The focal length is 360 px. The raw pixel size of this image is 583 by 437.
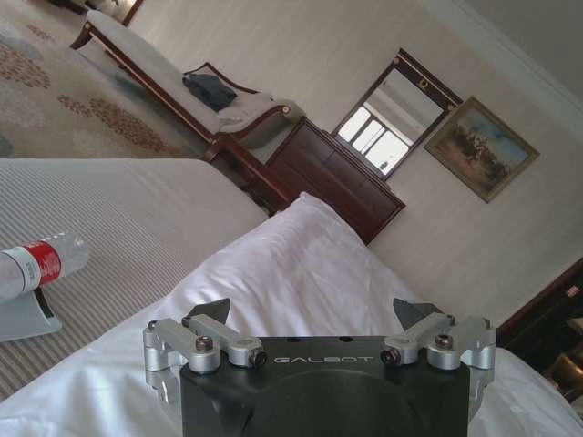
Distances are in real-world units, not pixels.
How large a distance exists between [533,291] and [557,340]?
1.539ft

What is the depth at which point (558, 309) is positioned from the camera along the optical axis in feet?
10.71

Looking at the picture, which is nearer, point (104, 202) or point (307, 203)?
point (104, 202)

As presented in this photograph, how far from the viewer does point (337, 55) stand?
337.1 centimetres

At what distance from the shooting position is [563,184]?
3.22 m

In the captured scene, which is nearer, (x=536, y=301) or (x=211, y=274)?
(x=211, y=274)

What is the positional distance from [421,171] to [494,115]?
2.598 feet

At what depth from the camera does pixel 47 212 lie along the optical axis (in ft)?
2.15

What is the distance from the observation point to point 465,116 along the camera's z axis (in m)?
3.26

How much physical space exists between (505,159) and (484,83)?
28.19 inches

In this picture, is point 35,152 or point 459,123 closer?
point 35,152

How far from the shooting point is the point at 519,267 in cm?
339.6

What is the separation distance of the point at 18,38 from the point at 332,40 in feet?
8.08

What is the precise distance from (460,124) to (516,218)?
1.03m

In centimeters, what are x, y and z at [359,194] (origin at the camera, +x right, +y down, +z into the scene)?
(56.6, -25.1, 308.0)

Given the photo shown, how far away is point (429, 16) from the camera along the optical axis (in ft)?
10.45

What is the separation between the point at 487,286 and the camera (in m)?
3.48

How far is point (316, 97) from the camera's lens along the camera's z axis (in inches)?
136.43

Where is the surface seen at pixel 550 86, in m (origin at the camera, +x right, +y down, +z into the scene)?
(2.244, -1.202, 3.102)

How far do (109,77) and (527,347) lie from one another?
4539 mm

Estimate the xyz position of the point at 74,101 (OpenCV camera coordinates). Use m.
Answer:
(-1.376, -0.768, 2.235)

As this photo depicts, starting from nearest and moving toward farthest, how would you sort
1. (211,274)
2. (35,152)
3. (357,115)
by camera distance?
(211,274)
(35,152)
(357,115)

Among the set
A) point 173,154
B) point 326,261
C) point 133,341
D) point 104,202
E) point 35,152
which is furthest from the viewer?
point 173,154
